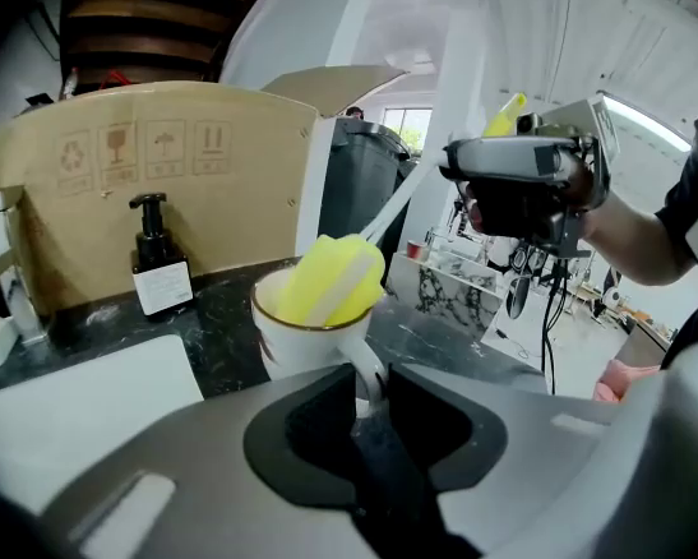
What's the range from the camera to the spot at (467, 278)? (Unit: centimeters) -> 95.2
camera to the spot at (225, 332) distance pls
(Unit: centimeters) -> 19.7
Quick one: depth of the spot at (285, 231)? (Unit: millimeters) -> 368
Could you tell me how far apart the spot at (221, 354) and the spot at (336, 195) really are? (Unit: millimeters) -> 788
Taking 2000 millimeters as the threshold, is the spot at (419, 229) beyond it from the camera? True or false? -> False
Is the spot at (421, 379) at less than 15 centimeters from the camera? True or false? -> True
